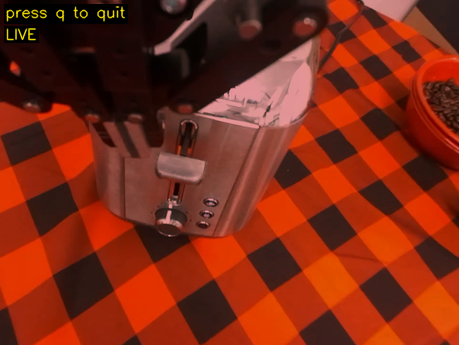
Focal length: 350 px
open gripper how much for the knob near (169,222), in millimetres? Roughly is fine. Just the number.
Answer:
25
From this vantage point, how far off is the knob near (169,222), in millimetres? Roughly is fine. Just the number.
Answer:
278
